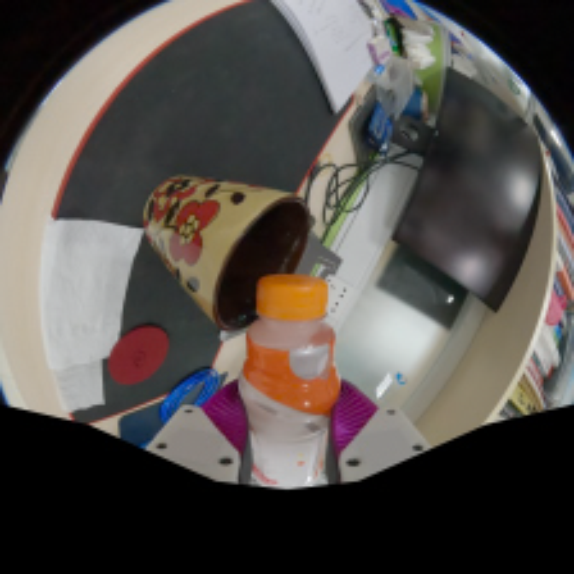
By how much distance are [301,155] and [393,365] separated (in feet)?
1.628

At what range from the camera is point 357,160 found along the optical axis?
45.1 cm

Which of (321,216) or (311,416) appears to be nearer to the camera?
(311,416)

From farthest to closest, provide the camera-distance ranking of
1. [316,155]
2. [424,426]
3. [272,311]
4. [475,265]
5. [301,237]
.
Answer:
[424,426]
[475,265]
[316,155]
[301,237]
[272,311]

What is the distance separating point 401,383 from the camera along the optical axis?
472 mm

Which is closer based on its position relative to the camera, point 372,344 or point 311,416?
point 311,416

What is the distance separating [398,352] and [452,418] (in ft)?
0.757

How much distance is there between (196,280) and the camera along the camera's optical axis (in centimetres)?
10.1

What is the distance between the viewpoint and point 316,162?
1.019 ft

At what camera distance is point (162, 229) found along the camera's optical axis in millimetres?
116

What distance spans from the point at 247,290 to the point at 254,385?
8.0 cm

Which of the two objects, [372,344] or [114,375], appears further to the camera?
[372,344]

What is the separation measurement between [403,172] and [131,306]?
0.601 metres

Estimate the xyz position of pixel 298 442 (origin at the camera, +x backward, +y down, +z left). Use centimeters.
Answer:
(-10.0, 8.5, -0.6)

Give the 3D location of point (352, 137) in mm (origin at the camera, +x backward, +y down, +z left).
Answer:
(-363, -299, -128)

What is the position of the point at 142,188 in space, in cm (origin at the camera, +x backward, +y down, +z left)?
(-12.3, -6.9, 10.4)

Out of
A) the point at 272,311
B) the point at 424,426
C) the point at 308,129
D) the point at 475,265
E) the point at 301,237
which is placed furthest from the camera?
the point at 424,426

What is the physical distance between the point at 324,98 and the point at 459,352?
596 mm

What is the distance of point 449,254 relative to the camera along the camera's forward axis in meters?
0.374

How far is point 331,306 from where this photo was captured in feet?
1.672

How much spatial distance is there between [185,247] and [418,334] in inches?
21.09

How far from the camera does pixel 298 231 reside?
0.496 ft

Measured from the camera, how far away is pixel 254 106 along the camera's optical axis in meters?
0.155
